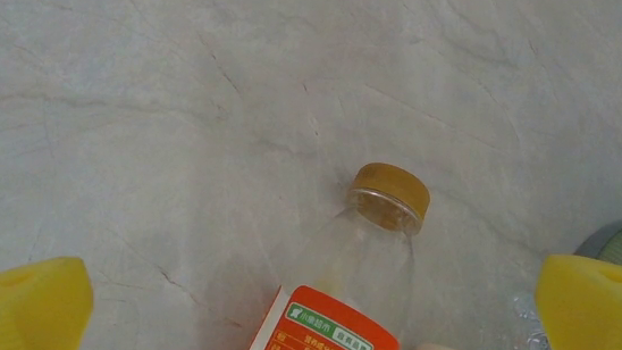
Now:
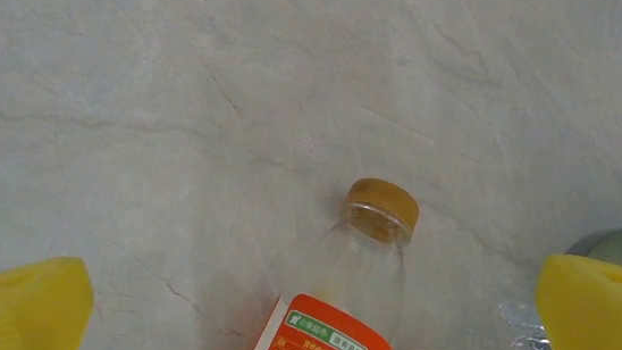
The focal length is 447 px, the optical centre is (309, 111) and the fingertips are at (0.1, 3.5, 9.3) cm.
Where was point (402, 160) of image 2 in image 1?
[412, 144]
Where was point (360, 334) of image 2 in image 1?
[365, 330]
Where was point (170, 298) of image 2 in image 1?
[166, 286]
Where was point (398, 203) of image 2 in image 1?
[408, 190]
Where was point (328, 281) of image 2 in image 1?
[332, 271]
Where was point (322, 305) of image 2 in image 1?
[325, 298]
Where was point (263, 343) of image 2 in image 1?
[262, 337]
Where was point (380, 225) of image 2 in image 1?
[389, 213]
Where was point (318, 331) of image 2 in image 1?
[320, 326]
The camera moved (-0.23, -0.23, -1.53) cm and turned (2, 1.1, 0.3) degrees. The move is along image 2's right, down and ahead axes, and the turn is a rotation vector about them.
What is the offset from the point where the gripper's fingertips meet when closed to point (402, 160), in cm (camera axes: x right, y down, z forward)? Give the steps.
Match in image 1: (412, 144)
Lens distortion: small
With the camera's turn undone = (412, 144) rotated by (-2, -1.1, -0.3) degrees = (404, 159)
Disparity in x = 404 − 402 = 2 px, too small to triangulate
Depth ≈ 28.8 cm
Right of the camera = (x − centre x) × depth / focal length = (402 − 309) × 28.8 / 447 = 6.0 cm
Down from the camera = (y − centre y) × depth / focal length = (160 − 111) × 28.8 / 447 = 3.2 cm
Offset = (right, down, depth) − fingertips = (6.0, 3.2, 28.8) − (0.1, 3.5, 9.3) = (5.9, -0.3, 19.5) cm
If I closed now, would that point be between the fingertips? no
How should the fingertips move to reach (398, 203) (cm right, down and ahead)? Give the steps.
Match in image 1: (408, 190)
Lens distortion: small
With the camera's turn undone = (408, 190) rotated by (-2, -1.1, -0.3) degrees = (400, 205)
Disparity in x = 400 − 398 = 2 px, too small to triangulate
Depth ≈ 23.3 cm
Right of the camera = (x − centre x) × depth / focal length = (398 − 309) × 23.3 / 447 = 4.6 cm
Down from the camera = (y − centre y) × depth / focal length = (203 − 111) × 23.3 / 447 = 4.8 cm
Offset = (right, down, depth) − fingertips = (4.6, 4.8, 23.3) − (0.1, 3.5, 9.3) = (4.5, 1.3, 14.0) cm
If I closed now, would that point be between the fingertips? no
